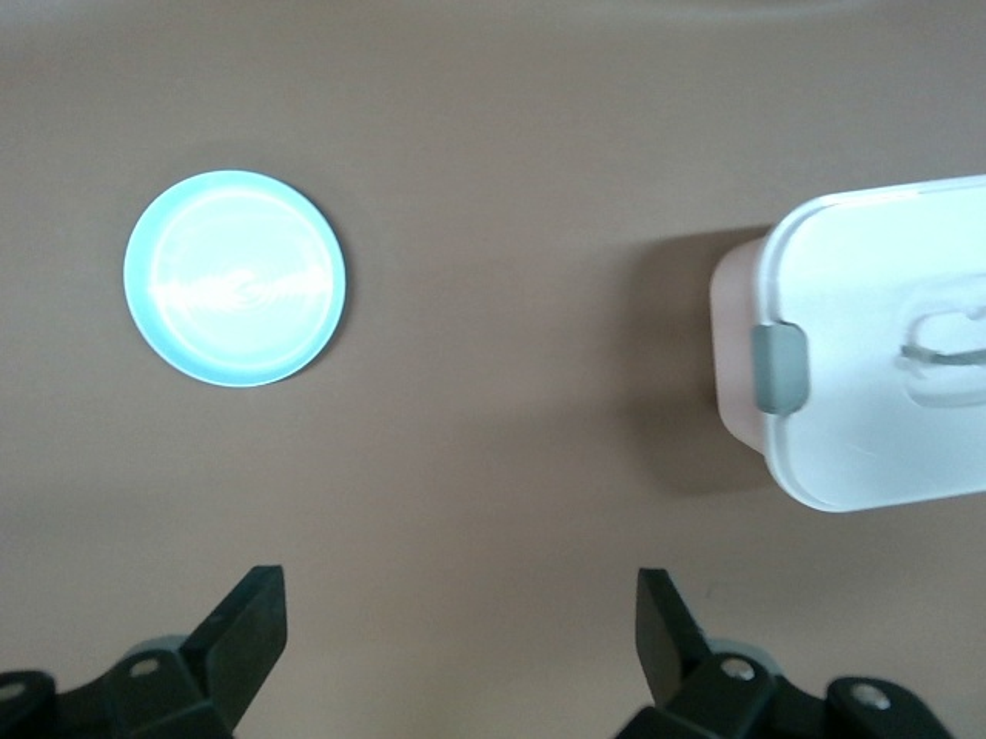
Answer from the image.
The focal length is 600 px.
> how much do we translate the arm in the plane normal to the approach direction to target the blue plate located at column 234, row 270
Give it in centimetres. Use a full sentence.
To line the gripper up with the blue plate, it should move 22.1 centimeters left and 12.3 centimeters up.
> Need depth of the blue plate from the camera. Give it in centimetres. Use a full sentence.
The depth of the blue plate is 52.1 centimeters.
